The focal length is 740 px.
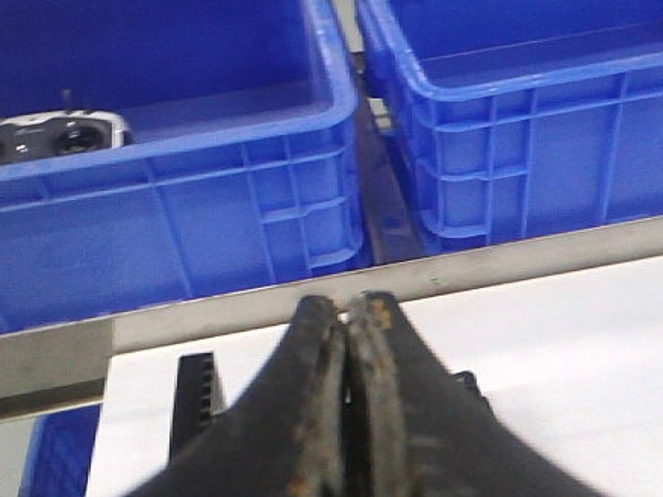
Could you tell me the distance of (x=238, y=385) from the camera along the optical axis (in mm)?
554

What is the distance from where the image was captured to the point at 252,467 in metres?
0.072

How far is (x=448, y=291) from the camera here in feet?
1.991

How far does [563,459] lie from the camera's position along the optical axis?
468mm

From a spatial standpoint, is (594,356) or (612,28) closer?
(594,356)

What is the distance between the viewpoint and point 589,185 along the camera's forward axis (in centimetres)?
56.8

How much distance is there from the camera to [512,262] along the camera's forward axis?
23.44 inches

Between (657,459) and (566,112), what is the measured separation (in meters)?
0.228

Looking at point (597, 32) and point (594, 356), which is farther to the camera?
point (597, 32)

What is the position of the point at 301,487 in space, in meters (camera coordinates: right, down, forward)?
(-0.003, 0.021, 0.069)

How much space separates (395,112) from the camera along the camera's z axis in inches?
25.59

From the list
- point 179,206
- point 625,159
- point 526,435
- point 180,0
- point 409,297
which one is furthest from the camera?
point 180,0

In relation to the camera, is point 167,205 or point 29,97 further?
point 29,97

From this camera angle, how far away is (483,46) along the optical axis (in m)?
0.806

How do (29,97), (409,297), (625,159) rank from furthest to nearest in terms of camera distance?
(29,97), (409,297), (625,159)

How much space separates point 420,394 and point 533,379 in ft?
1.497

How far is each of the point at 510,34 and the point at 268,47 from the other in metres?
0.268

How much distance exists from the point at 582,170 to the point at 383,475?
0.508 meters

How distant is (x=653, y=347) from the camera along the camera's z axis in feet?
1.732

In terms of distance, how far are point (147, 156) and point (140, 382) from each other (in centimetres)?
17.9

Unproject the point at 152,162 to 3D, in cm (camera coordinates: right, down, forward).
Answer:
(-11.8, -5.6, 48.6)

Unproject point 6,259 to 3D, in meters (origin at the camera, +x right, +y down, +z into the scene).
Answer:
(-0.227, 0.007, 0.530)

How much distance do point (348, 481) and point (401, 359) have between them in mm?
18
